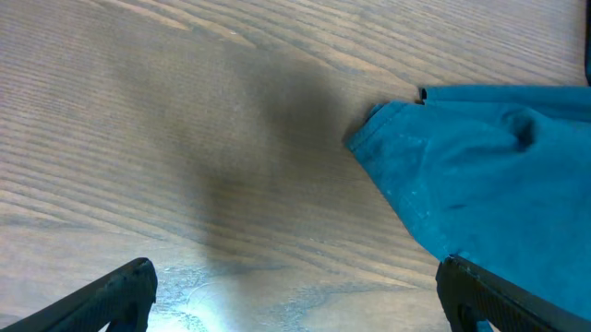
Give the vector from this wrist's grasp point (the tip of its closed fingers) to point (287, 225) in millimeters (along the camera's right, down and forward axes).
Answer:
(-7, 13, 142)

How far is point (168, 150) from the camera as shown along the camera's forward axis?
237 millimetres

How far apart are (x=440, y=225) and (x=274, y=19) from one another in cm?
24.3

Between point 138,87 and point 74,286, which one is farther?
point 138,87

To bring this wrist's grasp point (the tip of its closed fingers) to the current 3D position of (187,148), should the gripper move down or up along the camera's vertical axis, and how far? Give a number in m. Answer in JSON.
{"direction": "up", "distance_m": 0.049}

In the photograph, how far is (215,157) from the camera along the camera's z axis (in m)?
0.242

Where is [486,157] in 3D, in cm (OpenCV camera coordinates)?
(17.7, -0.9, 28.1)

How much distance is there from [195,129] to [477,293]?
8.77 inches

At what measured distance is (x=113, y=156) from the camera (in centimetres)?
22.9

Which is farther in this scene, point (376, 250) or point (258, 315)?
point (376, 250)

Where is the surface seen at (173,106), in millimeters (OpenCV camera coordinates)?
(-103, -50, 247)

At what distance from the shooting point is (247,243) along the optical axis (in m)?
0.229

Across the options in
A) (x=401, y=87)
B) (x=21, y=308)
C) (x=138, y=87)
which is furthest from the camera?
(x=401, y=87)

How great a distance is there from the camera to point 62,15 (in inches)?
9.97

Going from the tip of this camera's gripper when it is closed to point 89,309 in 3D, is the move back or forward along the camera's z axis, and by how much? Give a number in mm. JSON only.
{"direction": "back", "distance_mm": 30}

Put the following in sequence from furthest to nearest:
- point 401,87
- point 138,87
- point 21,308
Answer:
point 401,87 > point 138,87 > point 21,308

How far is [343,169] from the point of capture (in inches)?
10.12

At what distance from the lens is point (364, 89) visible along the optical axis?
282 millimetres

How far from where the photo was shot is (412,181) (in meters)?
0.262

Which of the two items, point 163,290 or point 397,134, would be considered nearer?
point 163,290

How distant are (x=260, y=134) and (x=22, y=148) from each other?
0.579ft

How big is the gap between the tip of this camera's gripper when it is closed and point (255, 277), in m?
0.140

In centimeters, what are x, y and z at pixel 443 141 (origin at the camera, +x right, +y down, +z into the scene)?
(13.3, -2.3, 27.4)

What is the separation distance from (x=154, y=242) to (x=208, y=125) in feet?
0.324

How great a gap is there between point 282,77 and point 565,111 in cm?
30.0

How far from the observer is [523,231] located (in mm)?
271

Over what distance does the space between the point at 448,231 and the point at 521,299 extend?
209mm
